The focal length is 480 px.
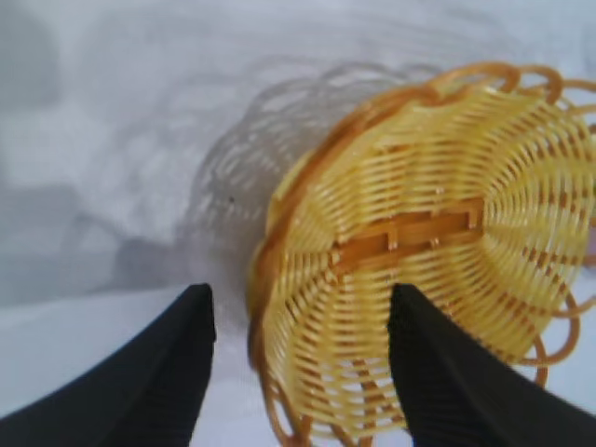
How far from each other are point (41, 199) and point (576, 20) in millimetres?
248

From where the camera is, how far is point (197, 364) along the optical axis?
0.106 m

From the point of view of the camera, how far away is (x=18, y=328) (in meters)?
0.132

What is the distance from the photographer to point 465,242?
0.629ft

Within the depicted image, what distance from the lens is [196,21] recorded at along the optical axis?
14.5 centimetres

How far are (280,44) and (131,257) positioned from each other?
0.083 m

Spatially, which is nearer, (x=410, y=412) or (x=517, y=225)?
(x=410, y=412)

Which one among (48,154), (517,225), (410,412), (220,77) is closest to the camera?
(410,412)

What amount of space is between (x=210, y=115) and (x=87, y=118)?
0.036 metres

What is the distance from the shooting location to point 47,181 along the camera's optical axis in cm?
13.0

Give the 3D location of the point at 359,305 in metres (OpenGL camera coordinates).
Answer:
(0.019, -0.033, -0.167)

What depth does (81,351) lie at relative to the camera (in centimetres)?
14.2

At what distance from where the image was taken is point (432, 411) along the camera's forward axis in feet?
0.304

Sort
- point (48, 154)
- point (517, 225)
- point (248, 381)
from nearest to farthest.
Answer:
point (48, 154), point (248, 381), point (517, 225)

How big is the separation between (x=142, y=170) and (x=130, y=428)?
9.0cm

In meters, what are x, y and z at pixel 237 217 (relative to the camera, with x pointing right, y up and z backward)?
(-0.022, -0.002, -0.161)

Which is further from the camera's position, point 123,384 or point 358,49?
point 358,49

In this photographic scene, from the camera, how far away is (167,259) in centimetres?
15.1

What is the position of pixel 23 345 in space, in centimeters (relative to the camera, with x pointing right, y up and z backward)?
(-7.7, -3.7, -13.4)

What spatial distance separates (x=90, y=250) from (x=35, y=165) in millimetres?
28

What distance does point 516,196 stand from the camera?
7.68 inches

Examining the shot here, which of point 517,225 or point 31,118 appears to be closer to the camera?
point 31,118

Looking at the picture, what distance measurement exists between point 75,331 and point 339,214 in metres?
0.086
